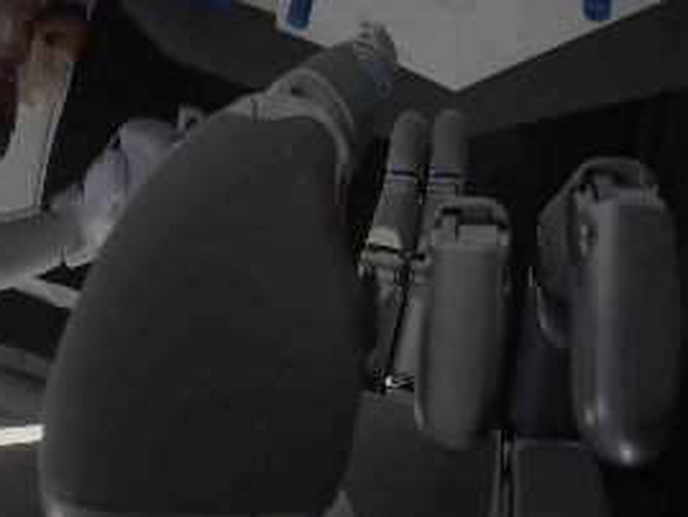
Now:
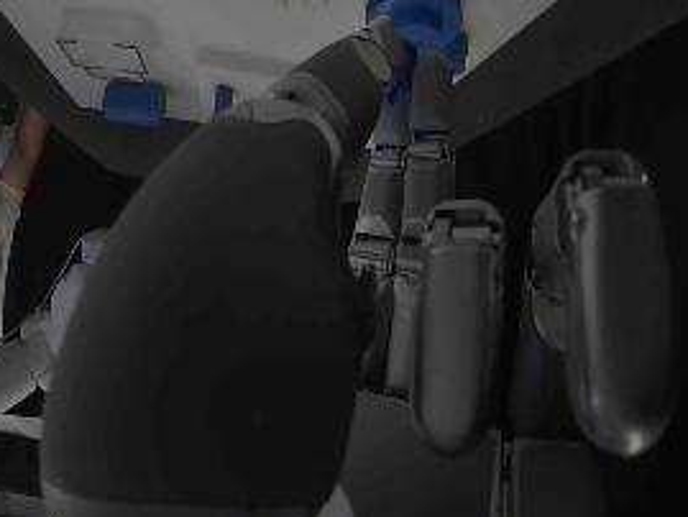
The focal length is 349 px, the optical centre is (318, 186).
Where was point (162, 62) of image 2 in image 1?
out of view
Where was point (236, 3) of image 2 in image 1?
out of view
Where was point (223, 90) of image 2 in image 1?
out of view
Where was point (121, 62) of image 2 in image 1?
out of view
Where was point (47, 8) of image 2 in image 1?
out of view
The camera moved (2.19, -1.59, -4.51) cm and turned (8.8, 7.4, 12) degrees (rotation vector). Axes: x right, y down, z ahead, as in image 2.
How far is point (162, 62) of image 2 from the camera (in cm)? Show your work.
Match in image 1: out of view, so can't triangulate
Depth ≈ 28.3 cm
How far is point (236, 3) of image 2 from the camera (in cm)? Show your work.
Match in image 1: out of view, so can't triangulate
Depth ≈ 20.8 cm
